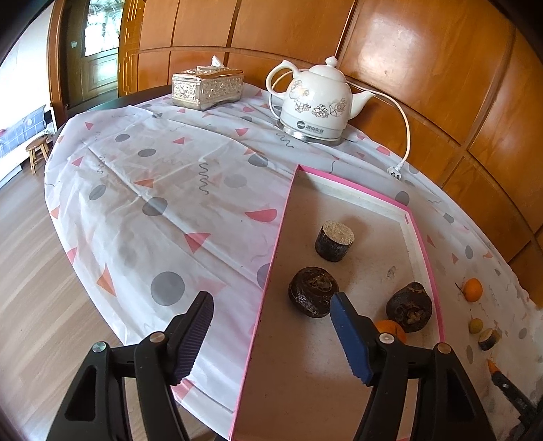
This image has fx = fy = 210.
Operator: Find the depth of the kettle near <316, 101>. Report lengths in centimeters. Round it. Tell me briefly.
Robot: Relative to the camera, the kettle near <316, 101> sits at a depth of 36 cm.
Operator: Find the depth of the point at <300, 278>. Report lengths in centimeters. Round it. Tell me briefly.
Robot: Relative to the camera, the point at <300, 278> sits at a depth of 16 cm.
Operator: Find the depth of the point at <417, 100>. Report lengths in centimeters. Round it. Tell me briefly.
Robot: Relative to the camera, the point at <417, 100> sits at a depth of 35 cm.
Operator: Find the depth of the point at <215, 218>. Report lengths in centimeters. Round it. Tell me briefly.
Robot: Relative to the camera, the point at <215, 218> sits at a depth of 22 cm.
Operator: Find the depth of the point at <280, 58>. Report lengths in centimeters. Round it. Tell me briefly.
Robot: Relative to the camera, the point at <280, 58> sits at a depth of 49 cm.
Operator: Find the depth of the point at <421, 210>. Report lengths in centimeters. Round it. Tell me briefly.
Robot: Relative to the camera, the point at <421, 210> sits at a depth of 33 cm.
